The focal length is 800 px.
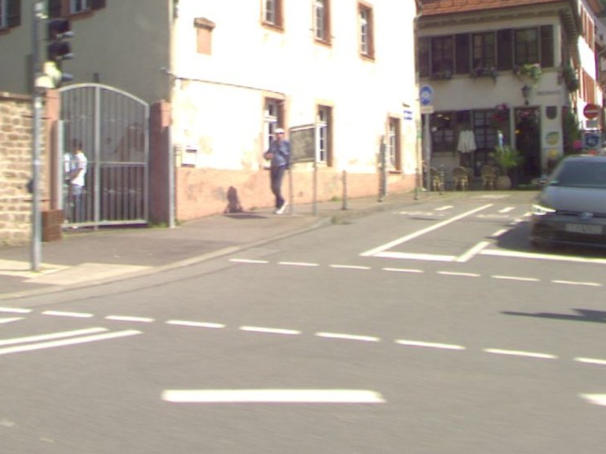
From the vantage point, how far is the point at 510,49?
31.2m

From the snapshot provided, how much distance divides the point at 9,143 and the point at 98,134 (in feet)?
7.96

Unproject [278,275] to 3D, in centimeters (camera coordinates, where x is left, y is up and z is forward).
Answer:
(32, -58, 1012)

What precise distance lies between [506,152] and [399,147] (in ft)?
23.1

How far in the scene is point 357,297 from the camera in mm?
8920

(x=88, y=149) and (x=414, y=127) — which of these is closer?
(x=88, y=149)

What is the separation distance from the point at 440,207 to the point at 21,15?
1134 cm

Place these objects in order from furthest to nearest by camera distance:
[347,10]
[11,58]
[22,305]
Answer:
[347,10] → [11,58] → [22,305]

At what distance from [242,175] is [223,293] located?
9.34 metres

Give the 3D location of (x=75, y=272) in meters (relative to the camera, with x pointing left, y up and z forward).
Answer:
(2.87, -0.55, 9.91)

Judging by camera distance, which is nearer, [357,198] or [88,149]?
[88,149]

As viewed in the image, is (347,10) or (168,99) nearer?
(168,99)

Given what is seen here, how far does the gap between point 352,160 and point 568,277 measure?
39.8 feet

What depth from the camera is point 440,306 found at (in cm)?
868

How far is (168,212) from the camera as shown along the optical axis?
15.8 meters

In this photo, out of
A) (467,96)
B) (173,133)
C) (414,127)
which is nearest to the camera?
(173,133)

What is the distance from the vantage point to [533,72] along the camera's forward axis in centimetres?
3076

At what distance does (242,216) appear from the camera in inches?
665

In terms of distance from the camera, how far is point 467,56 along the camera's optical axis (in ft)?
104

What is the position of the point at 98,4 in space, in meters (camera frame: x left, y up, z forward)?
(4.51, 4.70, 16.99)

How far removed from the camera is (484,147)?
3200cm

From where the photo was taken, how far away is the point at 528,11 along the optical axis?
3064 centimetres

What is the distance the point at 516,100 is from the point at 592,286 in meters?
22.1
